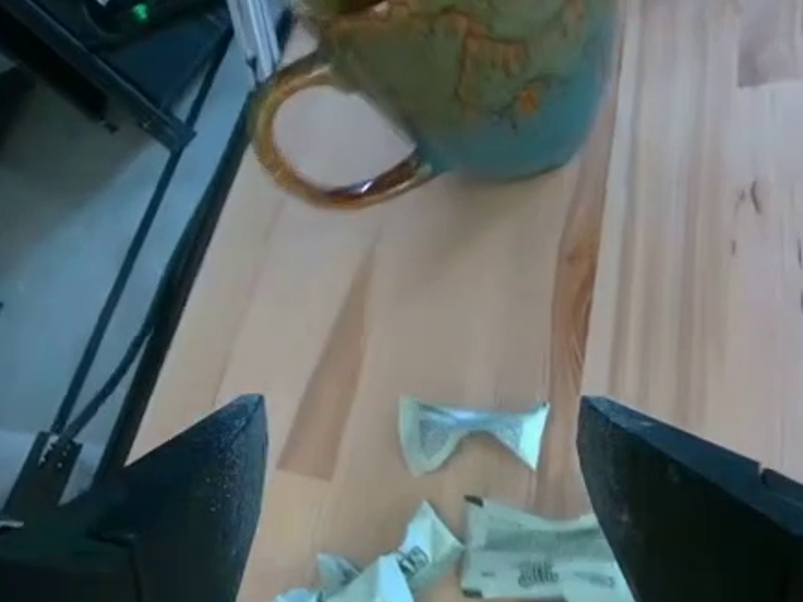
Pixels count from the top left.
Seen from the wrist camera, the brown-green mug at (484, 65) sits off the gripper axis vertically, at 6.4 centimetres up.
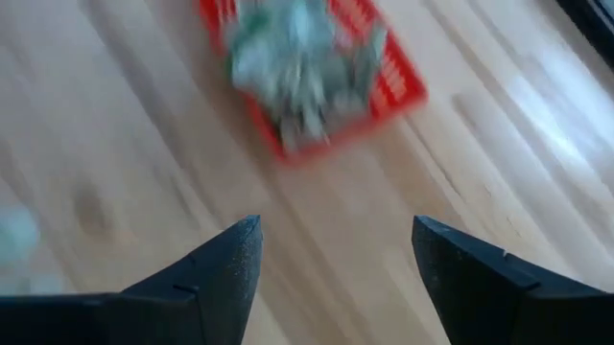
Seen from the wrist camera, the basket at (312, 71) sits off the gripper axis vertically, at 4.6 centimetres up.
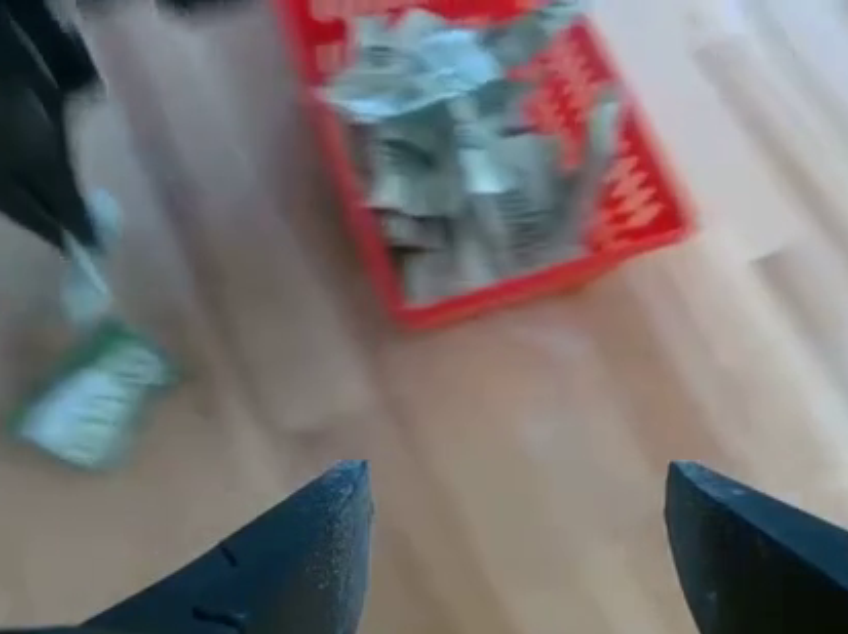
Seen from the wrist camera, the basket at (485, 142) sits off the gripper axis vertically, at 4.9 centimetres up.
